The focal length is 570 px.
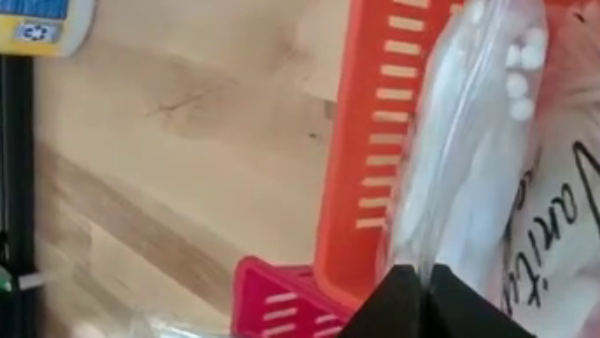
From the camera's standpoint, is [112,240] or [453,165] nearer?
[453,165]

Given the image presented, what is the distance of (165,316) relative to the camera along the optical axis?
36.8cm

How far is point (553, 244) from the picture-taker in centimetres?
11.1

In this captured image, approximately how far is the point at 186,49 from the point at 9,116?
0.229 meters

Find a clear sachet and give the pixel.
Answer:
(467, 137)

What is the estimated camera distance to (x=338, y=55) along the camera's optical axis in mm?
239

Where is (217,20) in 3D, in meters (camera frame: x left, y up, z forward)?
(0.041, 0.075, 0.298)

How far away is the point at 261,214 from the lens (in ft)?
0.942

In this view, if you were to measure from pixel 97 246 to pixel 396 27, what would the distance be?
0.331m

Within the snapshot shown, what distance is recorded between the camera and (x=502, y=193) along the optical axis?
0.115 metres

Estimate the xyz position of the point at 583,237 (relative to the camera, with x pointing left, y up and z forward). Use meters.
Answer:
(-0.056, -0.013, 0.106)

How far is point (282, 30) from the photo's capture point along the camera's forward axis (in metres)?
0.262

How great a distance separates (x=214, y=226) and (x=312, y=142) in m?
0.092

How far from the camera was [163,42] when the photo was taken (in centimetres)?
33.7

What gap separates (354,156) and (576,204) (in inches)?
3.00

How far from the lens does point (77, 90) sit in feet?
1.391

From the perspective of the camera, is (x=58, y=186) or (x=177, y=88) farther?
(x=58, y=186)

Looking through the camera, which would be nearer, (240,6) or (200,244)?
(240,6)
